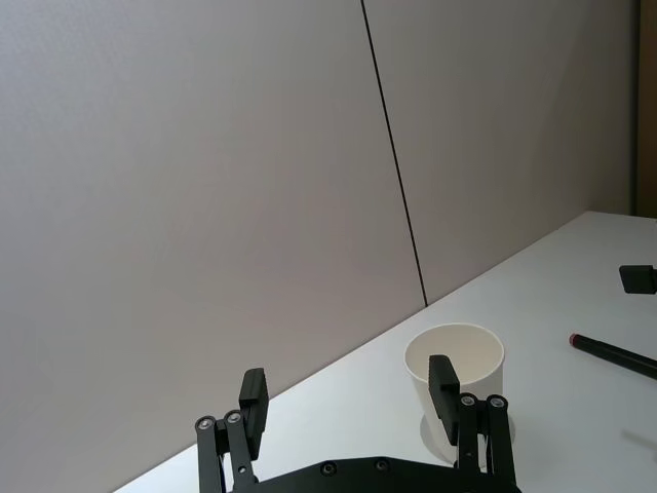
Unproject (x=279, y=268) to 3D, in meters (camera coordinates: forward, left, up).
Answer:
(0.504, 0.062, -0.035)

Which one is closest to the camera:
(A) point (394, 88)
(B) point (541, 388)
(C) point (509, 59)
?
(B) point (541, 388)

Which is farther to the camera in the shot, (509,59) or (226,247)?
(509,59)

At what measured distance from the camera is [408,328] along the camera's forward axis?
0.593 metres

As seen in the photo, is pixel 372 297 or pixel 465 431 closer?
pixel 465 431

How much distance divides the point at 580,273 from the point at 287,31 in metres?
0.540

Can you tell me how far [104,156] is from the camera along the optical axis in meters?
0.394

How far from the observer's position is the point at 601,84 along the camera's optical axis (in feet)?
2.398

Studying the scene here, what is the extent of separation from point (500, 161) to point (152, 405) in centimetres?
60.4

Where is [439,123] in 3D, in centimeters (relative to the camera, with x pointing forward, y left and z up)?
(58.0, -15.8, 16.8)

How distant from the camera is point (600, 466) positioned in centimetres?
34.6

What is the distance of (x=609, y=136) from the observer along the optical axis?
30.54 inches

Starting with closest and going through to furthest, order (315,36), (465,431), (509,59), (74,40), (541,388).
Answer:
(465,431) < (74,40) < (541,388) < (315,36) < (509,59)

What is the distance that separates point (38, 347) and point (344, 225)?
36.1 centimetres

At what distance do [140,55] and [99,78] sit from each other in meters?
0.045

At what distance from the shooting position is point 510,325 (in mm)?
541

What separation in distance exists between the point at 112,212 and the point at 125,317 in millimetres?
114

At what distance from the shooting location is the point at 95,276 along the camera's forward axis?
40.9 centimetres

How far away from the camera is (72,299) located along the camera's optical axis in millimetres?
402

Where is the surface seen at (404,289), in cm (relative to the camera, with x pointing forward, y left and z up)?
(60.6, -11.2, -7.3)

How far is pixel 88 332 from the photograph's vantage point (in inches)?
16.33

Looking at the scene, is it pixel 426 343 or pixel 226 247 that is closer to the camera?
pixel 426 343

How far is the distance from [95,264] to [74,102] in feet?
0.515
